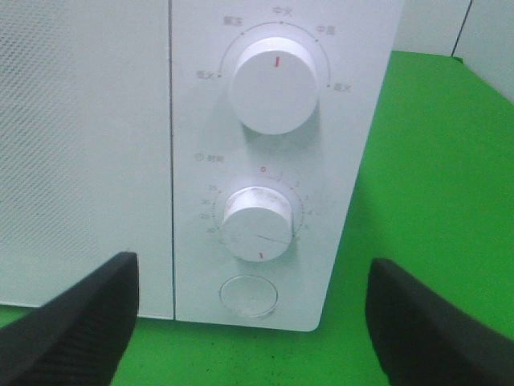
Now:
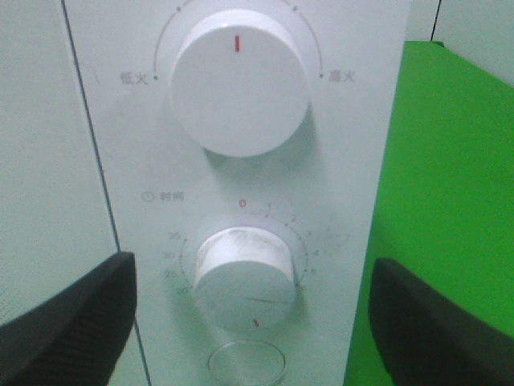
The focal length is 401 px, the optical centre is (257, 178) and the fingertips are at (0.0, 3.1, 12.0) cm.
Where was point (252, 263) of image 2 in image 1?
[265, 210]
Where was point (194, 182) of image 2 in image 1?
[232, 150]
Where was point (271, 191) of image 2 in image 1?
[284, 163]
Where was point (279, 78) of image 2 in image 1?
[300, 86]
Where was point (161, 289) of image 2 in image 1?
[196, 227]
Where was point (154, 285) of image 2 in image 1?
[191, 224]
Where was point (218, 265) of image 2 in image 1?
[242, 209]
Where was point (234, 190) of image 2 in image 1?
[258, 159]
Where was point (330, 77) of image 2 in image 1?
[334, 87]
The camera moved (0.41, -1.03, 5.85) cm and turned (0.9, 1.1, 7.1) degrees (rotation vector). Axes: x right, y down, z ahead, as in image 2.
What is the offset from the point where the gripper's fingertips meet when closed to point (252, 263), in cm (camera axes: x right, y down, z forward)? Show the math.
In image 1: (265, 210)
Lens distortion: small
Without the rotation = (265, 210) rotated by (-0.9, -1.1, -7.1) degrees = (262, 216)
Shift in y = 216 - 263 = -47 px
Pixels from centre = 216 - 178 = 38 px
Depth = (focal length × move down - pixels from centre × move ahead) / shift = (401 × (-1.03) - 38 × 5.85) / (-47) = (-413.03 - 222.3) / (-47) = -635.33 / (-47) = 13.5 cm
Right of the camera = (x - centre x) × depth / focal length = (252 - 257) × 13.5 / 401 = -0.2 cm
Down from the camera = (y - centre y) × depth / focal length = (263 - 178) × 13.5 / 401 = 2.9 cm
From the fingertips = (right, down, depth) - fingertips = (-0.2, 2.9, 13.5) - (0.0, 3.1, 12.0) = (-0.2, -0.2, 1.5) cm
Would closing now pinch that exact spot? maybe
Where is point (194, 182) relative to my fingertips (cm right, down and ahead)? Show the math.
In image 1: (232, 150)
Lens distortion: small
Without the rotation = (232, 150) rotated by (-0.9, -1.1, -7.1) degrees = (221, 160)
Shift in x = 221 - 194 = 27 px
Pixels from centre = 221 - 257 = -36 px
Depth = (focal length × move right - pixels from centre × move ahead) / shift = (401 × 0.41 - (-36) × 5.85) / 27 = (164.41 - (-210.6)) / 27 = 375.01 / 27 = 13.9 cm
Right of the camera = (x - centre x) × depth / focal length = (194 - 257) × 13.9 / 401 = -2.2 cm
Down from the camera = (y - centre y) × depth / focal length = (182 - 178) × 13.9 / 401 = 0.1 cm
From the fingertips = (right, down, depth) - fingertips = (-2.2, 0.1, 13.9) - (0.0, 3.1, 12.0) = (-2.2, -3.0, 1.9) cm
Would closing now pinch that exact spot? no
